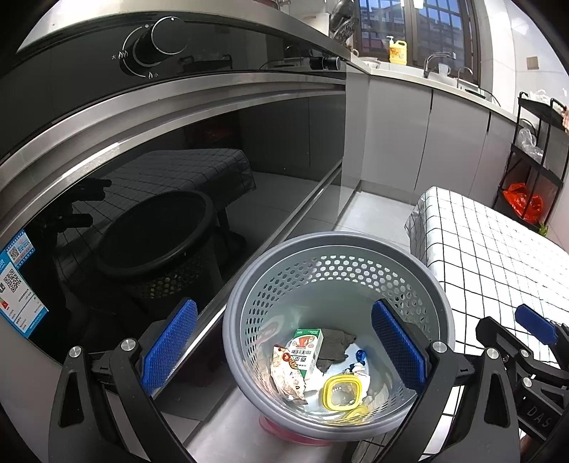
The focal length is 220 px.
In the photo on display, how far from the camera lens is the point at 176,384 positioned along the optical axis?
25.1cm

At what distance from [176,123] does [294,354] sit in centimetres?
39.2

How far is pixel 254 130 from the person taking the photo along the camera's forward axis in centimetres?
29.2

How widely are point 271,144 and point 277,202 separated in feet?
0.390

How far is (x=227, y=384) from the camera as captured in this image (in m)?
0.393

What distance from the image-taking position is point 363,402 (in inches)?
11.47

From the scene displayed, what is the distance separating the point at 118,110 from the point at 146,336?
0.543 ft

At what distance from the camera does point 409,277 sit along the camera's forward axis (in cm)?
26.8

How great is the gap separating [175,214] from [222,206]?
3.08 inches

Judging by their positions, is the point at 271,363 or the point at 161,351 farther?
the point at 271,363

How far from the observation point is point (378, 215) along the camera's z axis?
1.133m

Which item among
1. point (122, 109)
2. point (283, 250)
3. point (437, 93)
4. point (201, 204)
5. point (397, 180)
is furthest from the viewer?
point (397, 180)

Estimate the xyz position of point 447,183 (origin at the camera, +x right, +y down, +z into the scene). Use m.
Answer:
(0.945, -0.321, 0.983)

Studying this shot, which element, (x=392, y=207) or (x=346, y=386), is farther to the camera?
(x=392, y=207)

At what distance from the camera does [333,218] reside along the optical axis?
89.4cm

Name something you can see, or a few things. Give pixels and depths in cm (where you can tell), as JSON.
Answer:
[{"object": "dark grey rag", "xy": [334, 346], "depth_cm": 40.6}, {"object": "grey perforated waste basket", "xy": [338, 239], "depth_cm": 31.2}, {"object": "white checked cloth", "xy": [498, 256]}, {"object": "small green-and-white carton", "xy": [304, 347], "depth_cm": 36.6}, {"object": "red snack wrapper", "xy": [287, 370], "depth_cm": 31.5}, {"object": "yellow-rimmed lid", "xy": [339, 391], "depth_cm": 30.5}]

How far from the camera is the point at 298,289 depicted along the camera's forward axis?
35.2 cm

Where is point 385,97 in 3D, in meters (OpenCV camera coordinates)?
(0.540, -0.758, 0.902)
